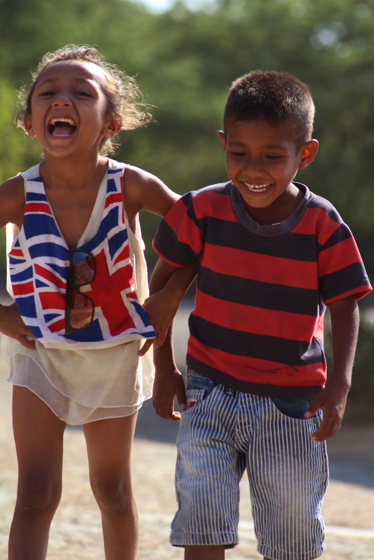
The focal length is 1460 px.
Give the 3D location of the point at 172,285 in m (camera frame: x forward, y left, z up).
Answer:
(4.75, 0.05, -0.02)

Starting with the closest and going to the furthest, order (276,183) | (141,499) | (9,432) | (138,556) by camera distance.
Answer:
(276,183), (138,556), (141,499), (9,432)

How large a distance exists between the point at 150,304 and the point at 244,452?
60 cm

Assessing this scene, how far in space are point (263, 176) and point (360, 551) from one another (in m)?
3.14

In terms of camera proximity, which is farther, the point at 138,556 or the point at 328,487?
the point at 328,487

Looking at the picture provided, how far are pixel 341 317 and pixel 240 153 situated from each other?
585 mm

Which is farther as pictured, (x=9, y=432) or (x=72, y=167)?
(x=9, y=432)

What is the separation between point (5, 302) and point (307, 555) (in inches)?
1103

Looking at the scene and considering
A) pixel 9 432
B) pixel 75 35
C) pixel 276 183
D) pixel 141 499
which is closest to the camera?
pixel 276 183

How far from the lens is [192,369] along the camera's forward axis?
468 centimetres

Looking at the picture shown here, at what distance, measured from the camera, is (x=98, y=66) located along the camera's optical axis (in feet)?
16.4

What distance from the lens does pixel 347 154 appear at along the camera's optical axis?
1747 cm

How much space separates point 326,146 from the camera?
692 inches

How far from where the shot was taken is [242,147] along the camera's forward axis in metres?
4.38

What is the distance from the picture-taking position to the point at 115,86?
16.5 ft

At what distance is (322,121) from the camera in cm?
1700

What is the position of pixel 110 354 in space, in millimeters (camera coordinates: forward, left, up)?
(4785, 249, -245)

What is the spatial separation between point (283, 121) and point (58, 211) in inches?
34.4

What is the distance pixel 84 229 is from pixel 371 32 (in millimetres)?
14531

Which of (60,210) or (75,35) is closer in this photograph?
(60,210)

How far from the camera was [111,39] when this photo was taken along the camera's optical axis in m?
33.7

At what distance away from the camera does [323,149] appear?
58.0ft

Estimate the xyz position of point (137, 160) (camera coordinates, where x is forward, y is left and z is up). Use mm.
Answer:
(38406, 1302, 3148)
